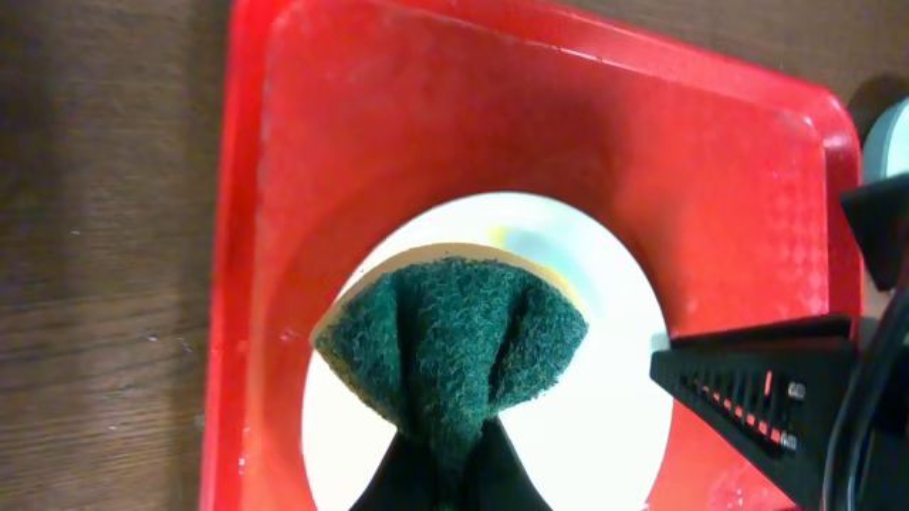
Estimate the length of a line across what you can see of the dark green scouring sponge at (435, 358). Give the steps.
True size ≈ 3.5 cm
Endpoints: (387, 419), (511, 266)
Apparent size = √((511 - 387)² + (419 - 266)²) = 197 px
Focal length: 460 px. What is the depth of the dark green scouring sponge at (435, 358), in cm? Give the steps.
Depth = focal length × true size / apparent size = 460 × 3.5 / 197 = 8.2 cm
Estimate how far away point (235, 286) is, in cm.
17.9
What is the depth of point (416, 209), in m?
0.216
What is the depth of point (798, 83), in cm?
30.9
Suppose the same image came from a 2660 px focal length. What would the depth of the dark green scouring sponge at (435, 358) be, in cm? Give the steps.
Depth = focal length × true size / apparent size = 2660 × 3.5 / 197 = 47.3 cm
